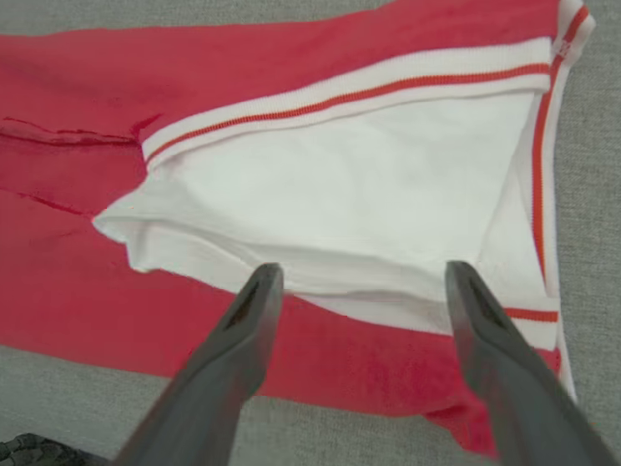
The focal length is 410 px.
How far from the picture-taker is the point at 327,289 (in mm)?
152

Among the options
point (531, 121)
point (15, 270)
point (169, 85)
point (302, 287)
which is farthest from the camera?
point (15, 270)

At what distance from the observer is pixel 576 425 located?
0.194 ft

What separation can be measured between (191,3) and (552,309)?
0.212 metres

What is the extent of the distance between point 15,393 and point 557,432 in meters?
0.250

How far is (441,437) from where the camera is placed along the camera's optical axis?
151 mm

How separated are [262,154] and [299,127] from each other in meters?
0.017

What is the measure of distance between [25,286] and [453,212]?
19.9 cm

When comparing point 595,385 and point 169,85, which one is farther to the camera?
point 169,85

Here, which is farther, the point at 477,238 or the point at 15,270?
the point at 15,270

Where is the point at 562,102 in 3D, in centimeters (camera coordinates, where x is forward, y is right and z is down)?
(15.2, 9.8, -5.1)

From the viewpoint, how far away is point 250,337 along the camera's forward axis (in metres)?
0.082

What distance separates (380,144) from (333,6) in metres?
0.083

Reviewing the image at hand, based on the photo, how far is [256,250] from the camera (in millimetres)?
155

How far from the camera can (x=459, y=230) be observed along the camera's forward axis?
137 millimetres

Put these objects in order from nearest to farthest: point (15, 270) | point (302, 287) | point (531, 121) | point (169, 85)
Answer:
point (531, 121) < point (302, 287) < point (169, 85) < point (15, 270)

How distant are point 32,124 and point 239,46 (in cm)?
11.5

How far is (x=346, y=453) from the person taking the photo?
0.163 meters

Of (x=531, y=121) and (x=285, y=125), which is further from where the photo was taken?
(x=285, y=125)

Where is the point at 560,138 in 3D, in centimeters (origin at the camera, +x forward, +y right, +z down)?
(15.0, 9.6, -3.6)

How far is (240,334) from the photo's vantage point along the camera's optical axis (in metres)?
0.083

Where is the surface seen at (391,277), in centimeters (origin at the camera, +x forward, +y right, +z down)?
(14.3, 2.8, 1.6)

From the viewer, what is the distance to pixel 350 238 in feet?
0.481
